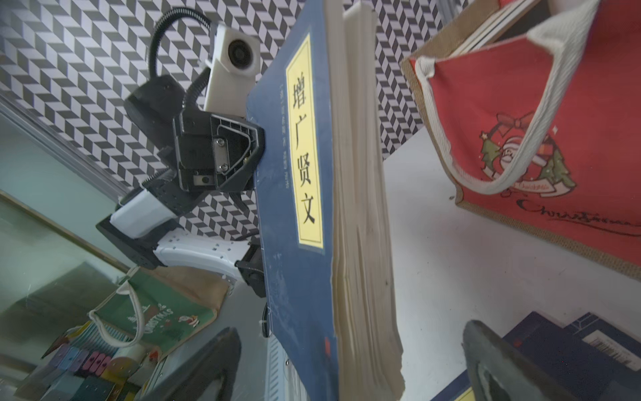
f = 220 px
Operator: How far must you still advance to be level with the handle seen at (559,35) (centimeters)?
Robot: It's 11 centimeters.
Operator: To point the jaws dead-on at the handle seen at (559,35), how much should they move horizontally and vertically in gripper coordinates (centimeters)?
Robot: The sideways and vertical offset from the gripper's axis to the handle seen at (559,35) is 14 centimeters right and 12 centimeters up.
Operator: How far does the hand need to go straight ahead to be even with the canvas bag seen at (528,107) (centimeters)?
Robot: 14 centimeters.
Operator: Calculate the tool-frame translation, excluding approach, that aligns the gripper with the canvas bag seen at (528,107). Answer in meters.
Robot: The in-plane displacement from the gripper axis to the canvas bag seen at (528,107) amounts to 0.16 meters right and 0.07 meters up.
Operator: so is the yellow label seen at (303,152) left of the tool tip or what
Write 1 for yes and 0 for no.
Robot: 1
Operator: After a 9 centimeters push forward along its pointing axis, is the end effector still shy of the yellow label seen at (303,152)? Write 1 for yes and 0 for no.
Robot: 0
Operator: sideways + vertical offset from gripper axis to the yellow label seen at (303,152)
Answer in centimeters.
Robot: The gripper should go 2 centimeters left and 6 centimeters up.
